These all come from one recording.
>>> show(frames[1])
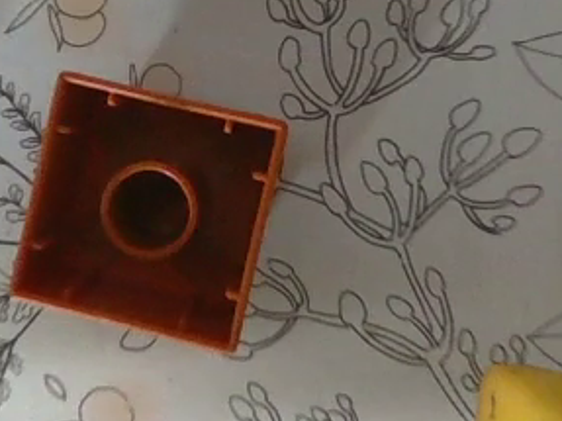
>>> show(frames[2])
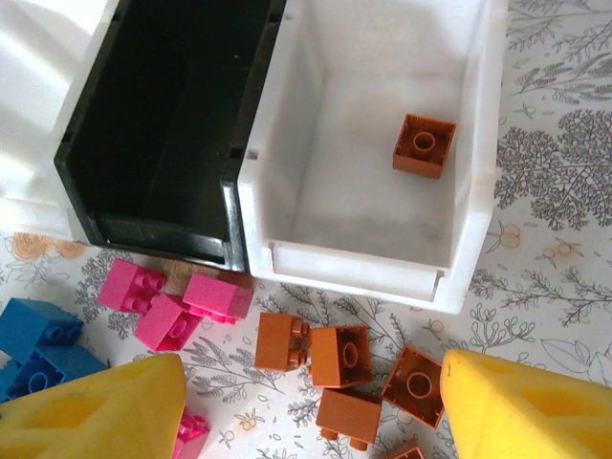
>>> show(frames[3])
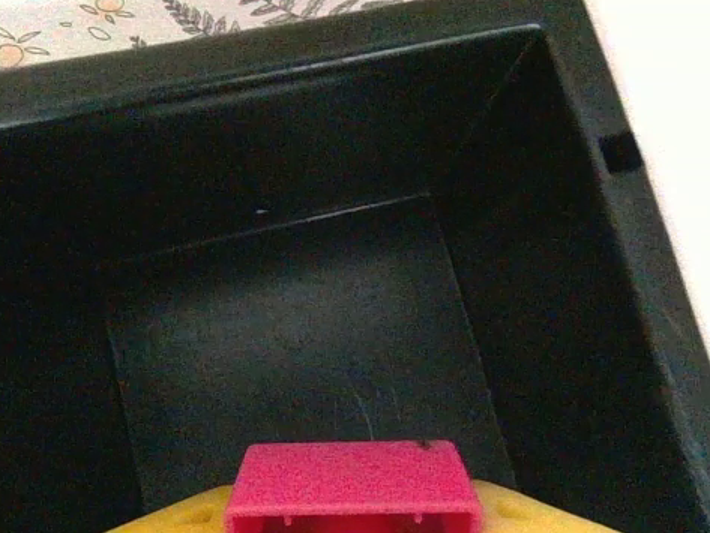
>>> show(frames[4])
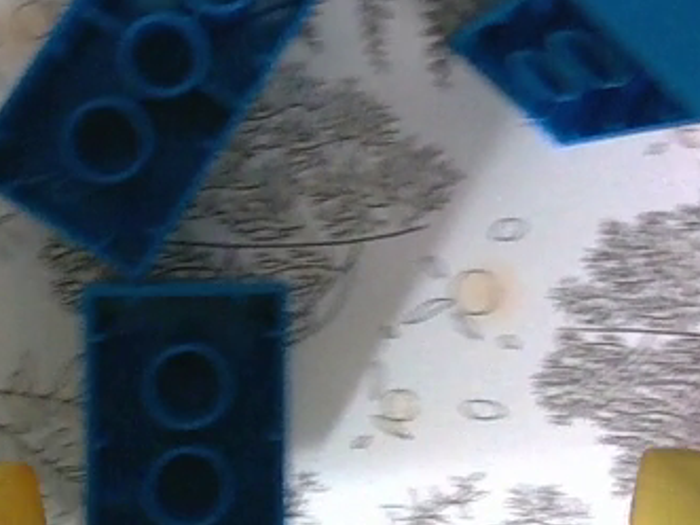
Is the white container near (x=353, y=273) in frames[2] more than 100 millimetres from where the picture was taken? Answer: yep
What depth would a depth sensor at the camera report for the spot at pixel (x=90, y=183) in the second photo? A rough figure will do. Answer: approximately 234 millimetres
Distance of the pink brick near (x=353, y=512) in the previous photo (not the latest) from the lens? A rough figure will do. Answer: approximately 67 millimetres
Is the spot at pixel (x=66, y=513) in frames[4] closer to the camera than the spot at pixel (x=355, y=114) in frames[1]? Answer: nope
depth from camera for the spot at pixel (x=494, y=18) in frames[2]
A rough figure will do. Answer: approximately 189 millimetres
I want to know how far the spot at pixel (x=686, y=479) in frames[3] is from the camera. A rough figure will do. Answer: approximately 90 millimetres
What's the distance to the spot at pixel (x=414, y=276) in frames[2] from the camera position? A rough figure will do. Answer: approximately 196 millimetres
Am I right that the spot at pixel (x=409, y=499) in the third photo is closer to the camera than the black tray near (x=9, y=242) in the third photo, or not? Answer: yep
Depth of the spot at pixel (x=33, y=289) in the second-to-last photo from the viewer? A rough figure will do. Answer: approximately 112 millimetres
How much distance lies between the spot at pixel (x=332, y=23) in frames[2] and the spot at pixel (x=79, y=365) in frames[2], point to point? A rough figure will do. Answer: approximately 276 millimetres
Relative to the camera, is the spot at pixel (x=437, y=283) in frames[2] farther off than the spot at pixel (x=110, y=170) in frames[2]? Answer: nope
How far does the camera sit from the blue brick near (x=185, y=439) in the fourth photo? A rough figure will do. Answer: approximately 133 millimetres
